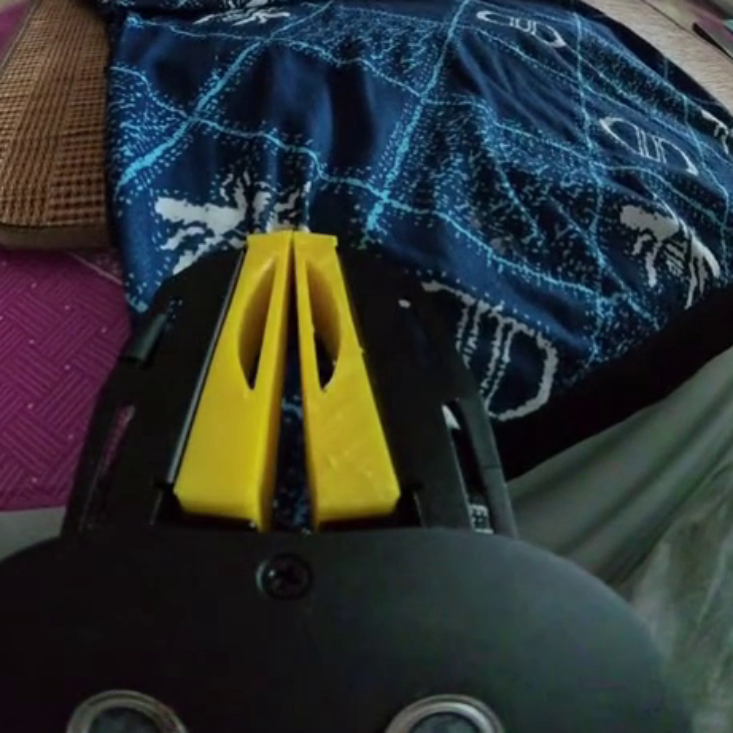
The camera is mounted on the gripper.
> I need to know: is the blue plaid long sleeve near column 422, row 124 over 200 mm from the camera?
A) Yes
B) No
A
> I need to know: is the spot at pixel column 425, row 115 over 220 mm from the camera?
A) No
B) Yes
B
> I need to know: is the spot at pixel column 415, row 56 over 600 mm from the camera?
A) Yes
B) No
B
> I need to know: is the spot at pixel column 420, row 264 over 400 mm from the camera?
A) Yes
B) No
B
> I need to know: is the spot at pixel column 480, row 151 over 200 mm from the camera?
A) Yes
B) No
A
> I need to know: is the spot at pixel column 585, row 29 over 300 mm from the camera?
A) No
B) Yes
B
